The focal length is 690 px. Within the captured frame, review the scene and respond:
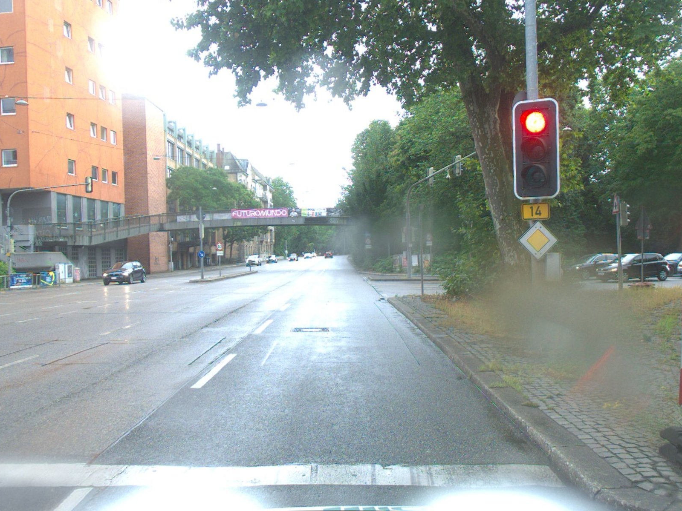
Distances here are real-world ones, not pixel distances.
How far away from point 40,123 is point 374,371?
5500 centimetres

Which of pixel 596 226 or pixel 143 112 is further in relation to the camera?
pixel 143 112

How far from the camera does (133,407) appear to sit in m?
6.98

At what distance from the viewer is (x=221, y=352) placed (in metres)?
11.3

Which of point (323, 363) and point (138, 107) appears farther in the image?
point (138, 107)

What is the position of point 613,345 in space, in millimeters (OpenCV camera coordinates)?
(4003, 1266, 10116)

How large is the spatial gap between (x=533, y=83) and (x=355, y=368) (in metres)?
4.78

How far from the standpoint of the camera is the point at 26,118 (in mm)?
55247

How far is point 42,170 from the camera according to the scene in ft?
186

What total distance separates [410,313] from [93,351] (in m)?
8.20

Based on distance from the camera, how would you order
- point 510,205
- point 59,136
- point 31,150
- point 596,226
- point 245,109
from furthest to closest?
1. point 596,226
2. point 59,136
3. point 31,150
4. point 510,205
5. point 245,109

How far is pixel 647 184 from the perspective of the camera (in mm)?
58028

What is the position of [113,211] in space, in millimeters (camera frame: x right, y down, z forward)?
(-22976, -4297, 69505)

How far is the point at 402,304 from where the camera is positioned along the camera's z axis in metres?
19.8

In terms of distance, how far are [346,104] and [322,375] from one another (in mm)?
20124

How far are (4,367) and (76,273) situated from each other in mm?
48707

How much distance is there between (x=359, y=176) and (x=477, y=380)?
6257cm

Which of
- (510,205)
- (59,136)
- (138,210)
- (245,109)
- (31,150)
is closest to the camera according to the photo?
(245,109)

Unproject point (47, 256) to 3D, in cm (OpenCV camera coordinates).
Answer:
(-2232, 7, 5233)

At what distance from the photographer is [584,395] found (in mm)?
7050

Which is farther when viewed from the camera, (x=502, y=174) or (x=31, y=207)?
(x=31, y=207)

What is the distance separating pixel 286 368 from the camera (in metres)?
9.53

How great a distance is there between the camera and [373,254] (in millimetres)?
62599
